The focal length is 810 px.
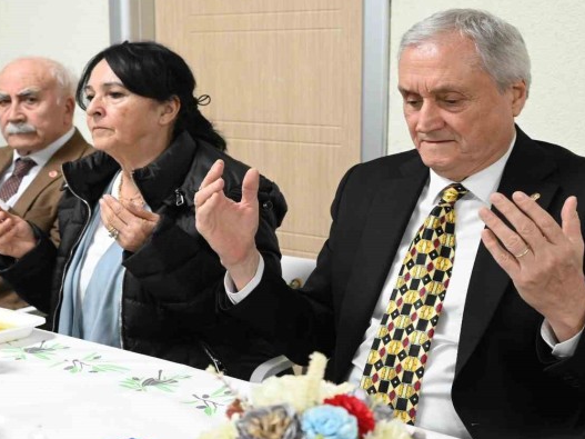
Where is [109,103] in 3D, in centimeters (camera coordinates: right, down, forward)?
(-51, -32, 229)

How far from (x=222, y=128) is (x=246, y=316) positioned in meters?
2.02

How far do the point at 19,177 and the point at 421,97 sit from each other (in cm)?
180

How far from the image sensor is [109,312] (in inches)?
87.1

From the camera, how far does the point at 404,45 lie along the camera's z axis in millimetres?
1727

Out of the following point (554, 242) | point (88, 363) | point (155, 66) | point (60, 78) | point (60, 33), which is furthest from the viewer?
point (60, 33)

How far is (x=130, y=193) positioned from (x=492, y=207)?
1.12 metres

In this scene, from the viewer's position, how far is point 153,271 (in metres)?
2.02

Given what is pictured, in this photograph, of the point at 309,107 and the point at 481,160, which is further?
the point at 309,107

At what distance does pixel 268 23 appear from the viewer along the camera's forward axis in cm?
345

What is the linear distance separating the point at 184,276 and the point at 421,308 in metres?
0.65

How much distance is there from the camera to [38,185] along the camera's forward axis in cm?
283

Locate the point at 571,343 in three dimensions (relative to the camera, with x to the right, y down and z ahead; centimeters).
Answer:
(49, 22, 141)

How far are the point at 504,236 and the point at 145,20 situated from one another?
9.35 ft

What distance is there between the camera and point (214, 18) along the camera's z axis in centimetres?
361

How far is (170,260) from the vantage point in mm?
2018

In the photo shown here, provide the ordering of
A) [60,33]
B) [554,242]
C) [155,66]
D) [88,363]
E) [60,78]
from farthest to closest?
[60,33]
[60,78]
[155,66]
[88,363]
[554,242]

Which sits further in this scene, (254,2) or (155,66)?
(254,2)

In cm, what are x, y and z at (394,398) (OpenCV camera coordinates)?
(21, 37, 165)

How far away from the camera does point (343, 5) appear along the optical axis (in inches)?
126

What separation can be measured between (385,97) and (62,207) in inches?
50.7

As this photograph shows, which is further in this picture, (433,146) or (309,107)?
(309,107)

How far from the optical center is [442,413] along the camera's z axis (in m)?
1.62
